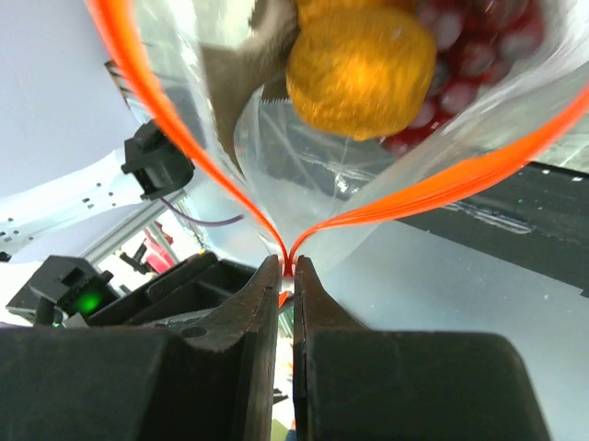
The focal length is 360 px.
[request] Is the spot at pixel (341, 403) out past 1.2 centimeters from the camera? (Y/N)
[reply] Y.
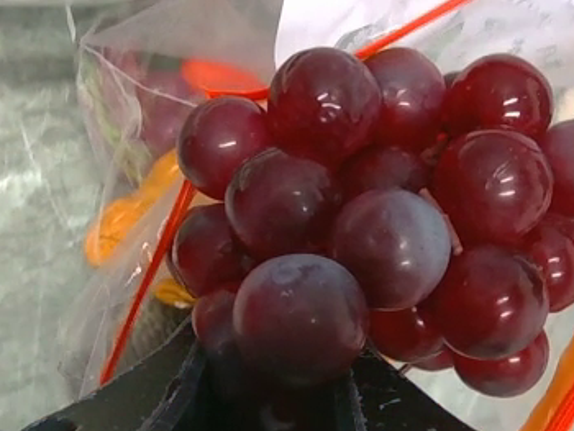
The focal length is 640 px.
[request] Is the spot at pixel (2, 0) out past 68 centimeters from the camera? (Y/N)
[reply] N.
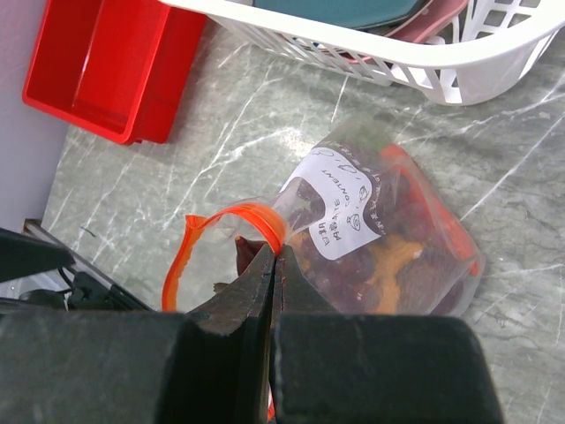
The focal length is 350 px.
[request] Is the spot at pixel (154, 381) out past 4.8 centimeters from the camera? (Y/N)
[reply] N.
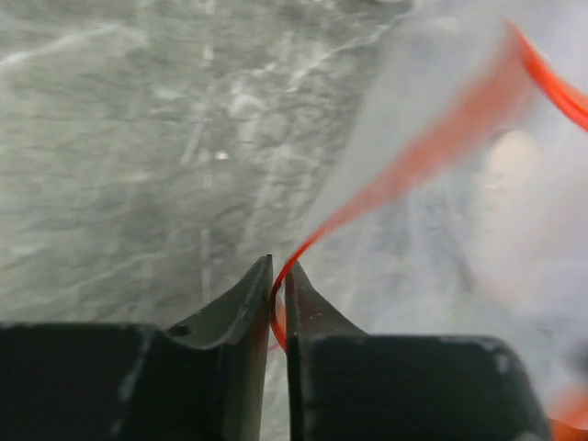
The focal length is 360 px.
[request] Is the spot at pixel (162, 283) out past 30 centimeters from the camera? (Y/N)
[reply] N.
